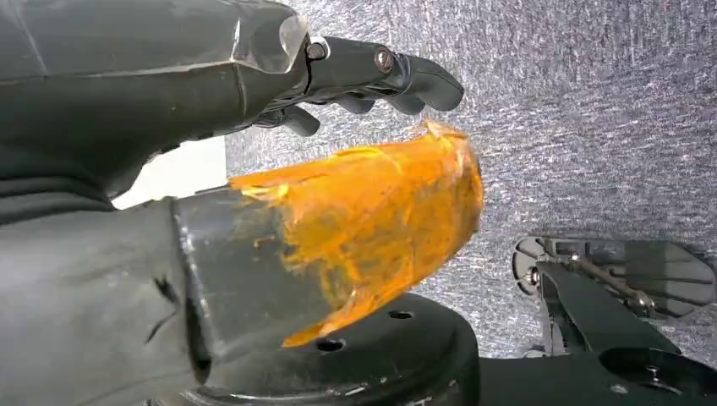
Weighing the point at (616,313) against the point at (683,341) for camera distance, the nearer is the point at (616,313).
The estimated depth of the point at (533,277) from the camera is 47.6 cm.
Comparing the point at (550,127) and the point at (269,134), the more distant object is the point at (269,134).
In camera coordinates, the point at (489,179) has a depth of 58.3 cm.
